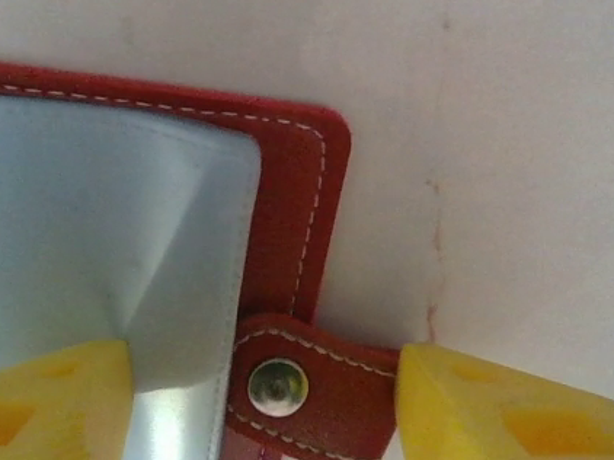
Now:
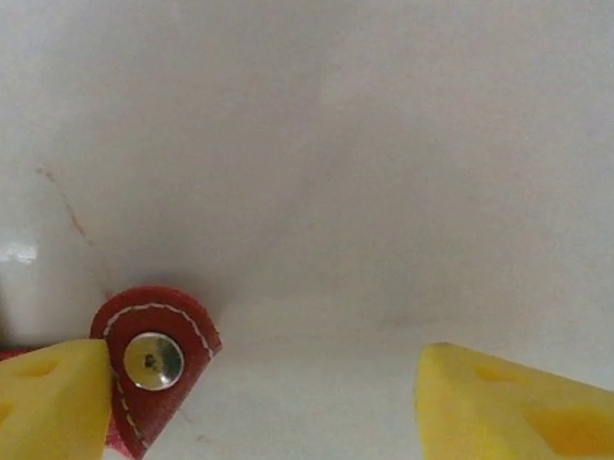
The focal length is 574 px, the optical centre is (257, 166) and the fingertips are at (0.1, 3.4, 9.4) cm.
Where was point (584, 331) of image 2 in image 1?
out of view
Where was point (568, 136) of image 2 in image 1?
out of view
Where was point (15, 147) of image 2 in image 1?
[419, 156]
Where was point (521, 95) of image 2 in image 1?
out of view
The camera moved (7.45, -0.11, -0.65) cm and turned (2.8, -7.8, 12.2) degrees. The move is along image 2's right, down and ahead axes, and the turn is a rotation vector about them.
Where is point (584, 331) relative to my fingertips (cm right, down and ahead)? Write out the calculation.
Match in image 1: out of view, so can't triangulate
Depth by eye ≈ 10.3 cm
Right of the camera = (x - centre x) · depth / focal length = (584 - 257) · 10.3 / 574 = 5.9 cm
Down from the camera = (y - centre y) · depth / focal length = (331 - 166) · 10.3 / 574 = 3.0 cm
From the fingertips = (right, down, depth) - fingertips = (5.9, 3.0, 10.3) - (0.1, 3.4, 9.4) = (5.8, -0.4, 0.9) cm
Is that point where the fingertips would close? no
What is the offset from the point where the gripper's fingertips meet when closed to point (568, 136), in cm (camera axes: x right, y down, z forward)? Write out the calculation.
Match in image 1: out of view, so can't triangulate
Depth by eye ≈ 9.2 cm
Right of the camera = (x - centre x) · depth / focal length = (568 - 257) · 9.2 / 574 = 5.0 cm
Down from the camera = (y - centre y) · depth / focal length = (136 - 166) · 9.2 / 574 = -0.5 cm
From the fingertips = (right, down, depth) - fingertips = (5.0, -0.5, 9.2) - (0.1, 3.4, 9.4) = (4.9, -3.9, -0.2) cm
Is that point where the fingertips would close? no
